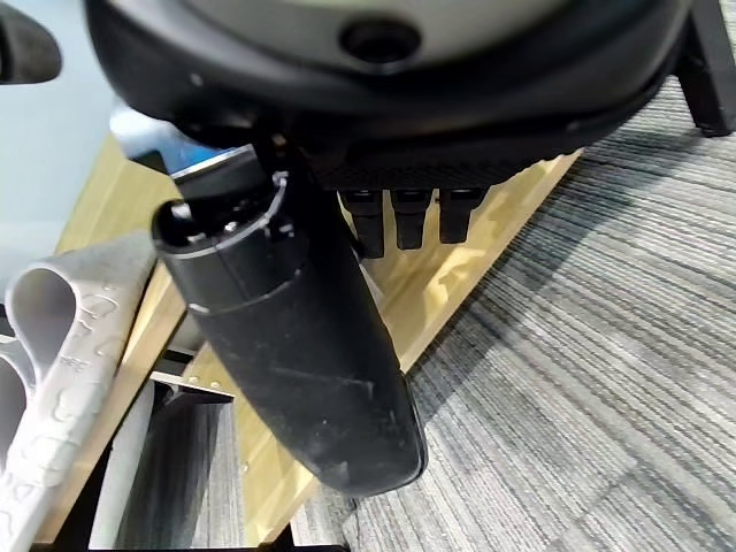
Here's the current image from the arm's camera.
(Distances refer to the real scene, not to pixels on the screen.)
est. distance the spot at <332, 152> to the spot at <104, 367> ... 203 mm
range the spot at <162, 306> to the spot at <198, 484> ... 774 mm
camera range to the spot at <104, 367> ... 192 mm
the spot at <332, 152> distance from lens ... 61 mm
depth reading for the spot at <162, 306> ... 189 mm
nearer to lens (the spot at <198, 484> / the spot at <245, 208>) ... the spot at <245, 208>
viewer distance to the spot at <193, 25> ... 44 mm
